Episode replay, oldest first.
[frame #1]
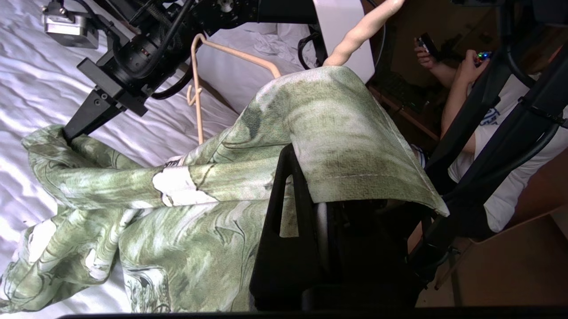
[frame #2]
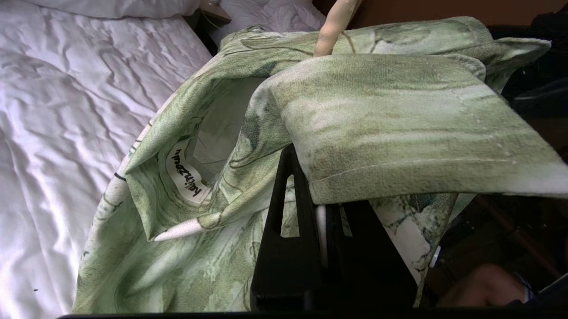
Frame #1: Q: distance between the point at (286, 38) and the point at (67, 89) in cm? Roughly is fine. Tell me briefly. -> Around 114 centimeters.
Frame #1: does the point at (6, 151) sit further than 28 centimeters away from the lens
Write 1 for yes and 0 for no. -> 1
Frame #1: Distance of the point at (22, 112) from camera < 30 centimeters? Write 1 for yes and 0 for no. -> 0
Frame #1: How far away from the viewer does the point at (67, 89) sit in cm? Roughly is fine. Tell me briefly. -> I'd estimate 64 centimeters.
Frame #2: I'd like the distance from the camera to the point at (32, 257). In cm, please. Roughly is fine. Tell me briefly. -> 33 centimeters from the camera.
